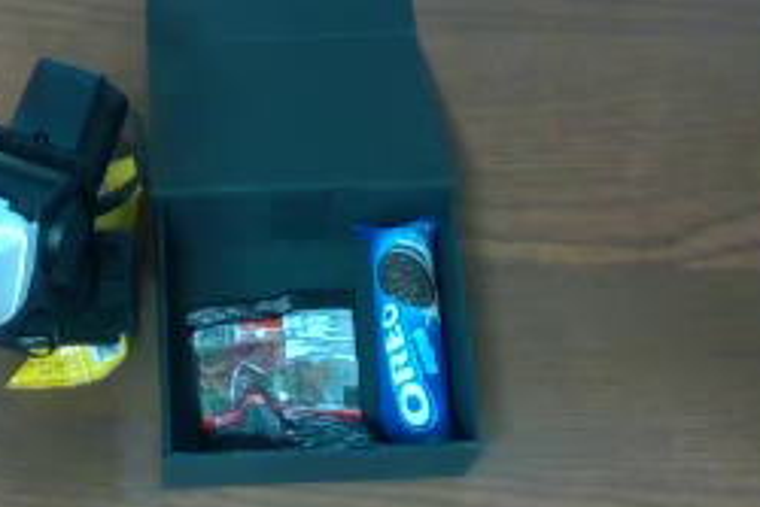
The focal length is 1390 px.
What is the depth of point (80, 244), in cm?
70.8
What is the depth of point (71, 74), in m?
0.725
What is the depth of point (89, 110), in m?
0.729
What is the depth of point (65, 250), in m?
0.678
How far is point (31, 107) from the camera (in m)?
0.723
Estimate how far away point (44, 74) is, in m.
0.726
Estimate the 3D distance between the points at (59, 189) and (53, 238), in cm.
2.3
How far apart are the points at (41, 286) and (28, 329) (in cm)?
15.7
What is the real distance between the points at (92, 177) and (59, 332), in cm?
11.9
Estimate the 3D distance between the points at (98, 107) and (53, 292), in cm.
10.3
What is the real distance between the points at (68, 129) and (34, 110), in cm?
2.0
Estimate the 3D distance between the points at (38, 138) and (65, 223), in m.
0.078
